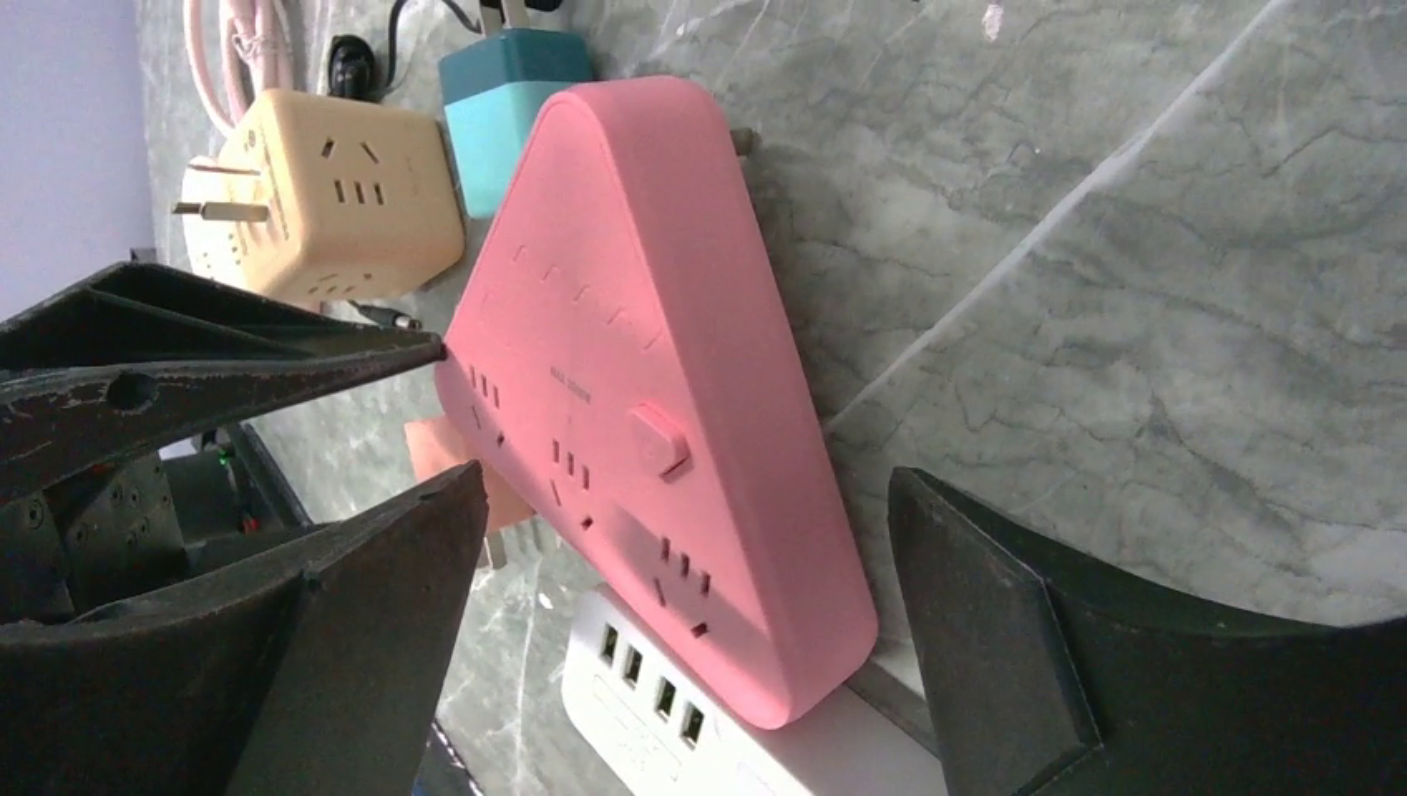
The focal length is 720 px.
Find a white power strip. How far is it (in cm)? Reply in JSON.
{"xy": [676, 747], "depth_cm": 17.2}
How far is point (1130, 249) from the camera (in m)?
0.118
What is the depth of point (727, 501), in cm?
13.2
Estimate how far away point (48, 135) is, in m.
0.563
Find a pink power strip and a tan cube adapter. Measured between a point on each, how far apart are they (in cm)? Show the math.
Pink power strip: pixel (623, 382), depth ~ 14.6 cm
Tan cube adapter: pixel (319, 208), depth ~ 22.1 cm
Offset in the image plane ~ 11.8 cm
Depth offset = 22.1 - 14.6 = 7.5 cm
Total distance = sqrt(offset in the image plane**2 + depth offset**2) = sqrt(11.8**2 + 7.5**2) = 14.0 cm
